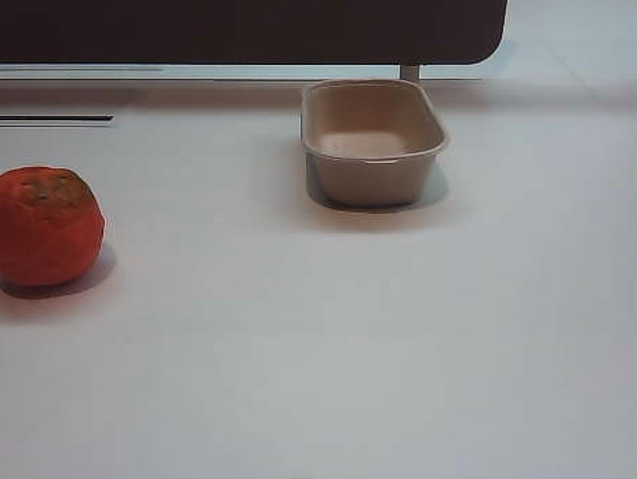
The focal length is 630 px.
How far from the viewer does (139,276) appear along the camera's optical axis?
0.41m

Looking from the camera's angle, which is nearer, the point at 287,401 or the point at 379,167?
the point at 287,401

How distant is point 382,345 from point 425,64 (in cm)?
48.0

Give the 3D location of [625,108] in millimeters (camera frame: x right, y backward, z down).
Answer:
(327, -671, -139)

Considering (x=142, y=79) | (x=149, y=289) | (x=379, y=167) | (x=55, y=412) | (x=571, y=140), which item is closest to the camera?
(x=55, y=412)

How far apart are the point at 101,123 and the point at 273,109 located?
0.576ft

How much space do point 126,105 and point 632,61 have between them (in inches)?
24.88

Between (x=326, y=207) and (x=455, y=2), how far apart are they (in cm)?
34.1

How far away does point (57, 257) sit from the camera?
0.38 metres

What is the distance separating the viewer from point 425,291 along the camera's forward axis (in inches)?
15.47

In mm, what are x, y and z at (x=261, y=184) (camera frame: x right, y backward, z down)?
(-48, -527, -46)

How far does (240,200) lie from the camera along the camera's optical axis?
0.50 m

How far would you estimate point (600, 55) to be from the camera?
83.6 cm

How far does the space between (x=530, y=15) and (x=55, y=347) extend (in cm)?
94.1

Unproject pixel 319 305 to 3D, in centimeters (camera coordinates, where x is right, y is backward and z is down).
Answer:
(0.0, -38.3, 4.1)

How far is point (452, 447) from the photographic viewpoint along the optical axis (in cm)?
28.8

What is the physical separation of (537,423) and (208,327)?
18.6 centimetres

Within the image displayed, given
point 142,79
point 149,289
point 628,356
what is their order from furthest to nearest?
point 142,79
point 149,289
point 628,356

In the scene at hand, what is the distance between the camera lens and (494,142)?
59.4 centimetres

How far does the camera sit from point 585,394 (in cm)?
31.6

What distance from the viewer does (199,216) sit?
1.579 ft

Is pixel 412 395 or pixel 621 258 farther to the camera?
pixel 621 258
